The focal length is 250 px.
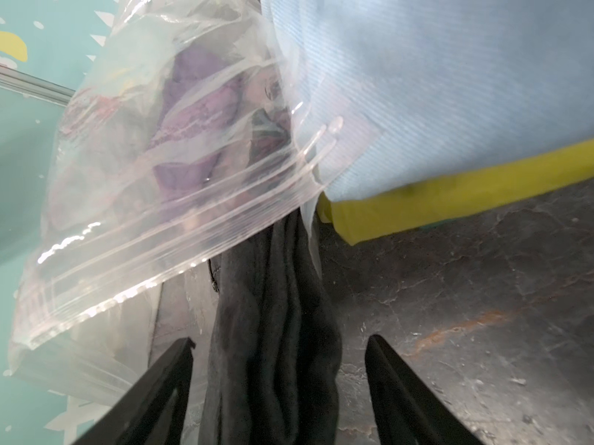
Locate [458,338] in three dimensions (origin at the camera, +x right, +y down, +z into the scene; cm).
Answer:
(9.4, 6.3, 15.5)

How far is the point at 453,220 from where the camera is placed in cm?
16.0

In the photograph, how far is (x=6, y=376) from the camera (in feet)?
1.487

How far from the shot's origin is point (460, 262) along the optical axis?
15.7cm

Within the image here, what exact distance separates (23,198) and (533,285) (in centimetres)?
84.5

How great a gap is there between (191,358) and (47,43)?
77.9 cm

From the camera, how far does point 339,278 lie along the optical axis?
0.696 ft

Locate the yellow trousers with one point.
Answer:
[468, 181]

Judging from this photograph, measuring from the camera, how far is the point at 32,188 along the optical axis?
53.7 cm

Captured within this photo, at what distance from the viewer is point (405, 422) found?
0.241ft

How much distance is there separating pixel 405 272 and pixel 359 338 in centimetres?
6.0

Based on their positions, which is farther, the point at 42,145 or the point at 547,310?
the point at 42,145

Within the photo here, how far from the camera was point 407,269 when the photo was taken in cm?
17.6

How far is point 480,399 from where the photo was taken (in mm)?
146

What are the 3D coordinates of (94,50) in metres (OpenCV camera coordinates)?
(-0.476, -0.376, 0.537)

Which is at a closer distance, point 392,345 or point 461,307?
point 461,307

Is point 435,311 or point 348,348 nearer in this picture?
point 435,311

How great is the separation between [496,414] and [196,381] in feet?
1.188
